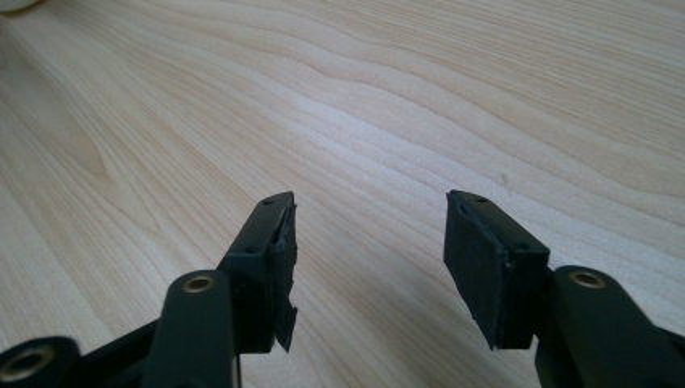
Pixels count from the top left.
Operator: Estimate the true distance between the spot at pixel [335, 244] and the spot at pixel [556, 296]. Answer in mm.
Robot: 83 mm
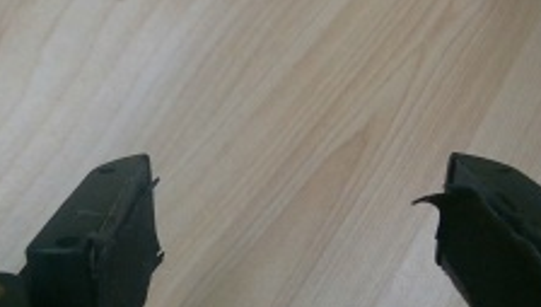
Operator: Estimate the true distance between the spot at pixel [228, 291] and the spot at pixel [150, 216]. Answer in mm.
Robot: 84 mm
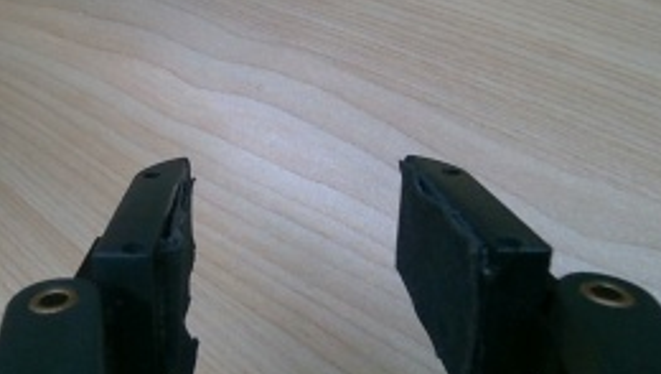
Operator: Estimate the true distance between the spot at pixel [591, 82] and the spot at pixel [120, 151]. Answer in mm.
Robot: 156 mm
